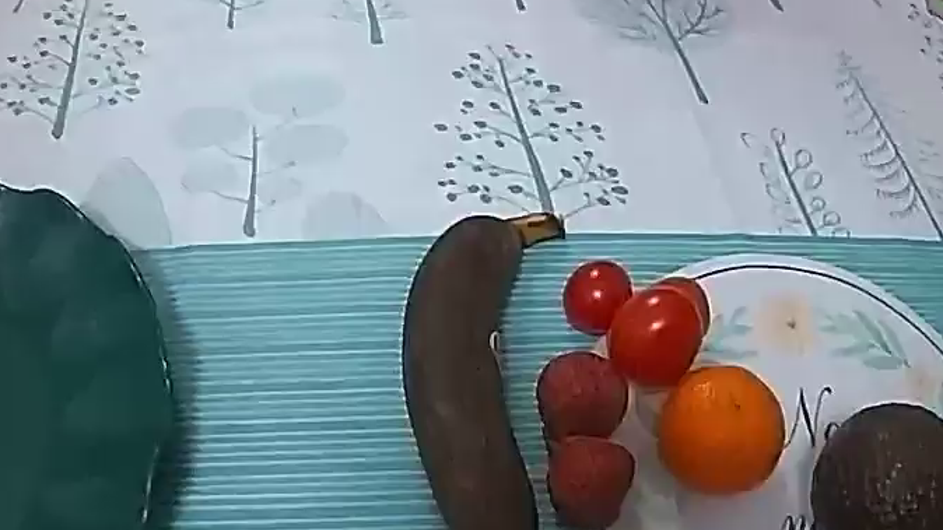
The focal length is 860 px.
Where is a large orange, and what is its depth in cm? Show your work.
Position in the image: (718, 420)
Edge pixels: (721, 365), (721, 494)
Apparent span = 494 - 365 = 129 px
Physical span ≈ 4.4 cm
Distance = focal length × physical span / apparent span = 860 × 4.4 / 129 = 29.3 cm
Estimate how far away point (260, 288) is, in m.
0.338
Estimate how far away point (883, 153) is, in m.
0.386
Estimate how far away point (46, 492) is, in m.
0.285
